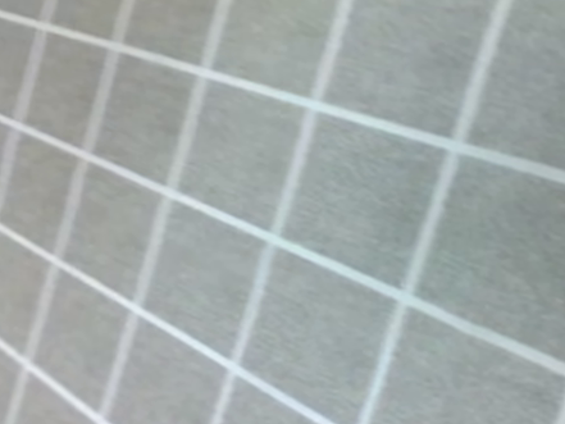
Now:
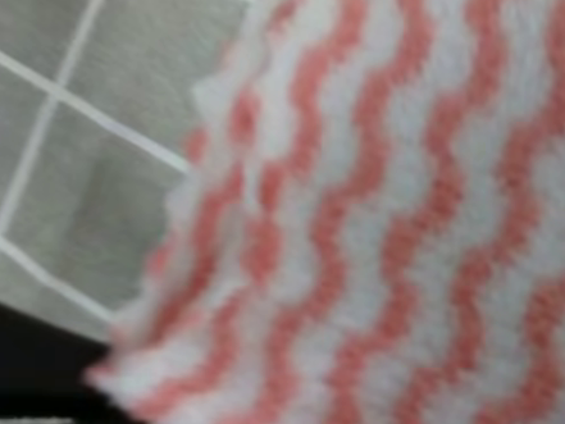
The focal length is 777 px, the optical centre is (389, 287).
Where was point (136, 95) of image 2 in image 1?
[469, 285]
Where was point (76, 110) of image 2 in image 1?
[409, 305]
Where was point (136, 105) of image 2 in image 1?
[470, 295]
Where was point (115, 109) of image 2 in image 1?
[449, 301]
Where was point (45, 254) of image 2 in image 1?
out of view
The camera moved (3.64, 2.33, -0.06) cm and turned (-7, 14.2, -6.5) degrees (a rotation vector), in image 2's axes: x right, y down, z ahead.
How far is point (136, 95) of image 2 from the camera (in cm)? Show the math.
In image 1: (469, 285)
Lens distortion: small
Corrected for the turn = (469, 285) rotated by (7, -14.2, 6.5) degrees = (281, 187)
Shift in x = 281 - 136 = 145 px
Pixels from centre = 281 - 389 = -108 px
Depth = (focal length · move right - pixels from centre · move ahead) / shift = (777 · 3.64 - (-108) · (-0.06)) / 145 = (2828.28 - 6.48) / 145 = 2821.8 / 145 = 19.5 cm
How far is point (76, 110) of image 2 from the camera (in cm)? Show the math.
In image 1: (409, 305)
Lens distortion: small
Corrected for the turn = (409, 305) rotated by (7, -14.2, 6.5) degrees = (217, 200)
Shift in x = 217 - 76 = 141 px
Pixels from centre = 217 - 389 = -172 px
Depth = (focal length · move right - pixels from centre · move ahead) / shift = (777 · 3.64 - (-172) · (-0.06)) / 141 = (2828.28 - 10.32) / 141 = 2817.96 / 141 = 20.0 cm
